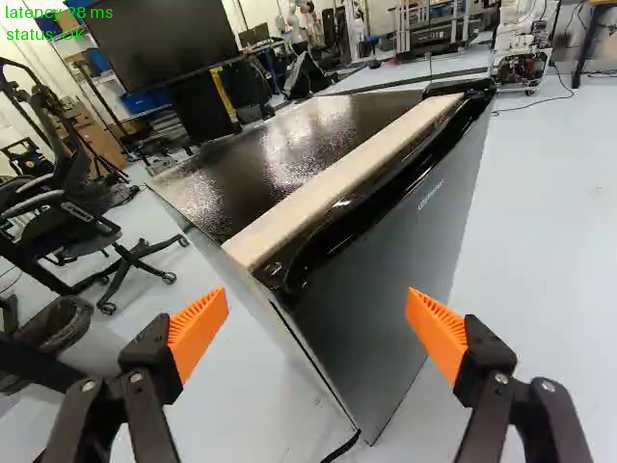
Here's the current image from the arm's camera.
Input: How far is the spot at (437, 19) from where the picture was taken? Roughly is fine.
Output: ~416 cm
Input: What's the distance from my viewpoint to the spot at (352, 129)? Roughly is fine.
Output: ~35 cm
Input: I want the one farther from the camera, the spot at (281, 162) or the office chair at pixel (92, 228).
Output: The office chair at pixel (92, 228)
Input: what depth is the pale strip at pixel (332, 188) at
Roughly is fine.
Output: ~24 cm
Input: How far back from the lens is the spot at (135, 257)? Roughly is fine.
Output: ~141 cm
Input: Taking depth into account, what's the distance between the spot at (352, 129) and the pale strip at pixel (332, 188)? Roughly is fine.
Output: ~17 cm
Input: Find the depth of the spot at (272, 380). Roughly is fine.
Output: ~84 cm
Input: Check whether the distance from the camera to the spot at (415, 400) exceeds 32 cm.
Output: Yes
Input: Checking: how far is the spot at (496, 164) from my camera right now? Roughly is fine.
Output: ~156 cm
